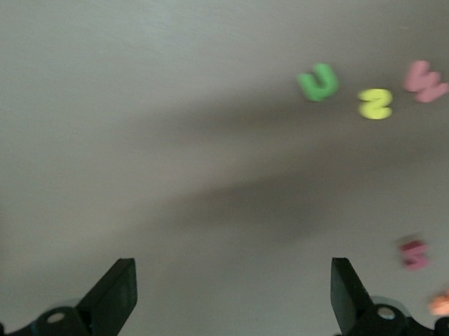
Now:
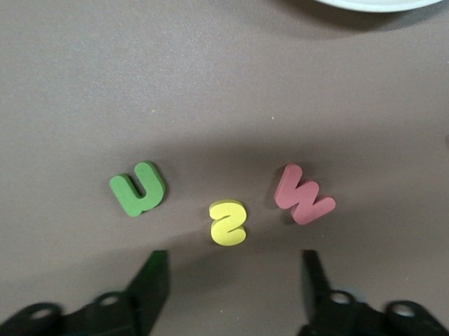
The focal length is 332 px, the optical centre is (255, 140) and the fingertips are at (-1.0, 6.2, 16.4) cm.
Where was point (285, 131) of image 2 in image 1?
[415, 36]
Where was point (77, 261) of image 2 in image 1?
[278, 132]
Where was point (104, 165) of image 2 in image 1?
[296, 66]
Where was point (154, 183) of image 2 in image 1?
[332, 77]
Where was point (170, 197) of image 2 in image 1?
[339, 87]
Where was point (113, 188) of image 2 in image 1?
[301, 81]
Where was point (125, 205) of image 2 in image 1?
[310, 93]
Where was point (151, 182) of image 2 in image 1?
[329, 77]
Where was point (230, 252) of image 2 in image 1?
[378, 124]
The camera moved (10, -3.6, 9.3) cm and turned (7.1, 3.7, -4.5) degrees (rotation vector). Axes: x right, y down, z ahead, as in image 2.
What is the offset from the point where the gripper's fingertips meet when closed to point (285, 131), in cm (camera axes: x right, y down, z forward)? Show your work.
Same point in image 1: (415, 36)
Lens distortion: small
Corrected for the turn = (415, 36) rotated by (-7.1, -3.7, 4.5) degrees = (391, 93)
Parallax in x = 391 - 285 = 106 px
Pixels from centre = 391 - 255 = 136 px
Depth = (focal length * move right - pixels from centre * move ahead) / parallax = (332 * 10 - 136 * 9.3) / 106 = (3320 - 1264.8) / 106 = 2055.2 / 106 = 19.4 cm
Right of the camera = (x - centre x) * depth / focal length = (285 - 255) * 19.4 / 332 = 1.8 cm
Down from the camera = (y - centre y) * depth / focal length = (131 - 140) * 19.4 / 332 = -0.5 cm
Offset = (right, down, depth) - fingertips = (1.8, -0.5, 19.4) - (-1.0, 6.2, 16.4) = (2.8, -6.7, 3.0) cm
Between the fingers? no
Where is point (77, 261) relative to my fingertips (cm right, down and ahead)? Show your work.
Same point in image 1: (278, 132)
Lens distortion: small
Corrected for the turn = (278, 132) rotated by (-7.1, -3.7, 4.5) degrees = (256, 174)
Parallax in x = 256 - 77 = 179 px
Pixels from centre = 256 - 255 = 1 px
Depth = (focal length * move right - pixels from centre * move ahead) / parallax = (332 * 10 - 1 * 9.3) / 179 = (3320 - 9.3) / 179 = 3310.7 / 179 = 18.5 cm
Right of the camera = (x - centre x) * depth / focal length = (77 - 255) * 18.5 / 332 = -9.9 cm
Down from the camera = (y - centre y) * depth / focal length = (261 - 140) * 18.5 / 332 = 6.7 cm
Offset = (right, down, depth) - fingertips = (-9.9, 6.7, 18.5) - (-1.0, 6.2, 16.4) = (-8.9, 0.5, 2.1) cm
Between the fingers? no
